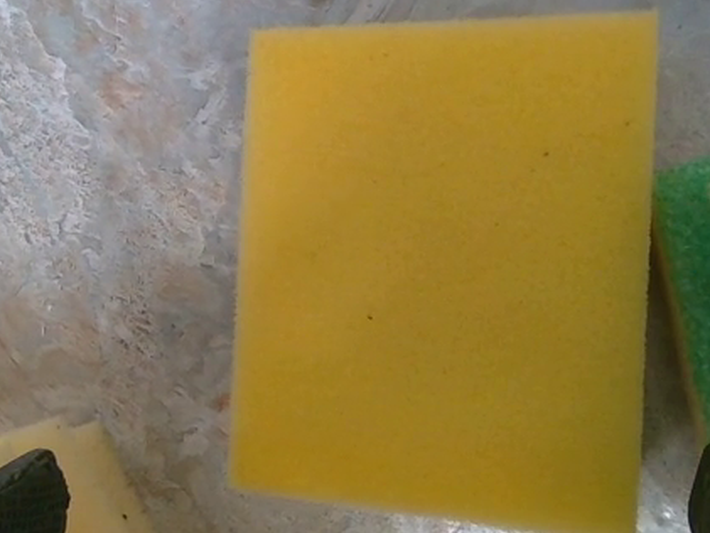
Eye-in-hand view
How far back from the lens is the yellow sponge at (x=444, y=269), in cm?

11.0 centimeters

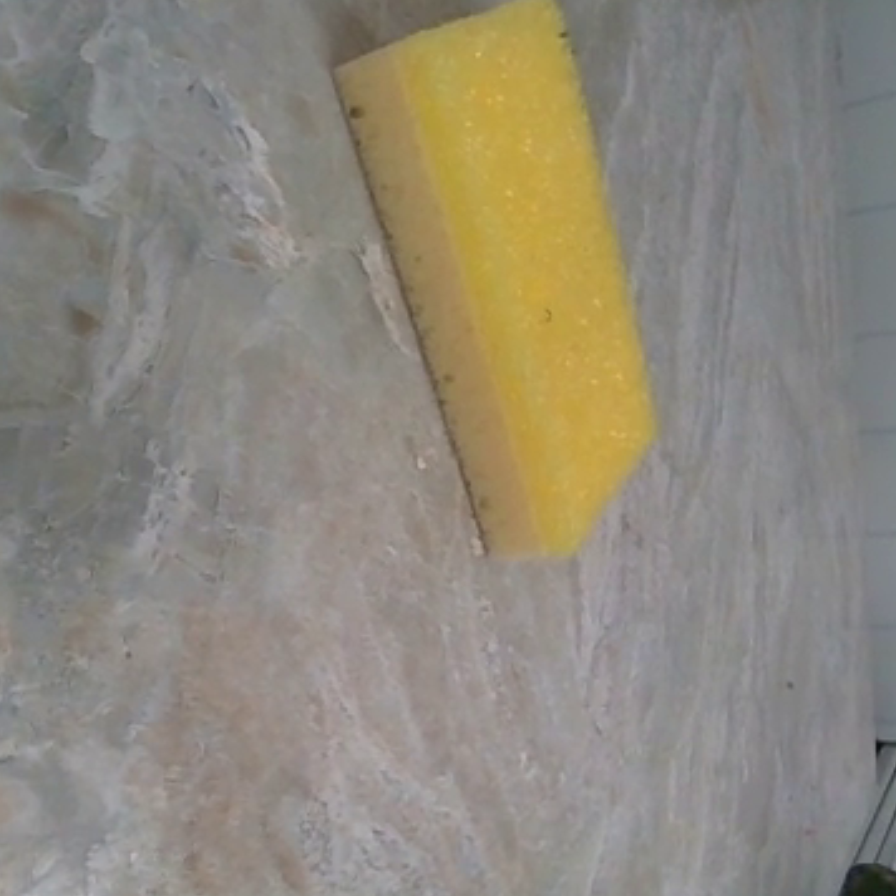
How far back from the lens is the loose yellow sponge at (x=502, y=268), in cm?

20.5 centimeters

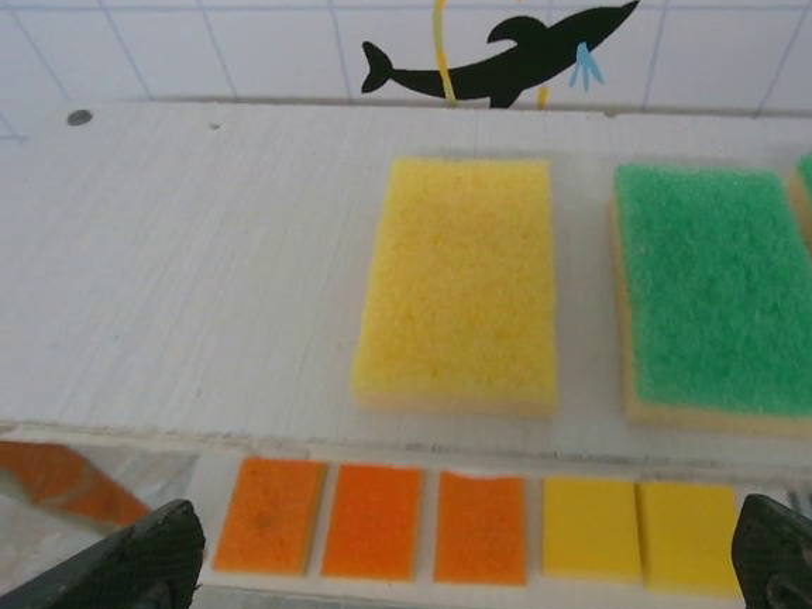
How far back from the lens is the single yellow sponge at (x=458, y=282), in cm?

19.7 centimeters

